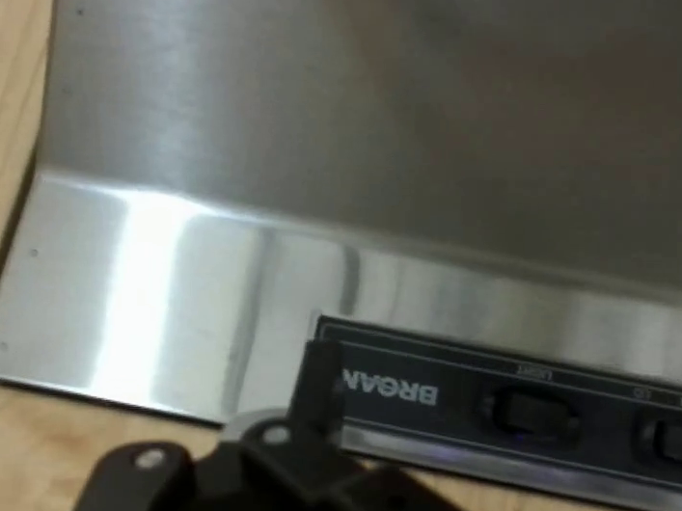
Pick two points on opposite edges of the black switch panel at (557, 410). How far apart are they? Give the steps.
True size ~ 3.8 cm
Endpoints: (542, 490), (566, 365)
Size in the image = sqrt((566 - 542)**2 + (490 - 365)**2) = 127 px
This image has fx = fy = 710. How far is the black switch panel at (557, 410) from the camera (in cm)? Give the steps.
Depth = focal length * true size / size in the image = 710 * 3.8 / 127 = 21.2 cm
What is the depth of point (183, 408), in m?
0.208
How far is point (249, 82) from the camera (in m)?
0.180
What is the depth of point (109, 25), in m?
0.173
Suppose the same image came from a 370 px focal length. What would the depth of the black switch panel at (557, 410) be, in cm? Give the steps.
Depth = focal length * true size / size in the image = 370 * 3.8 / 127 = 11.1 cm
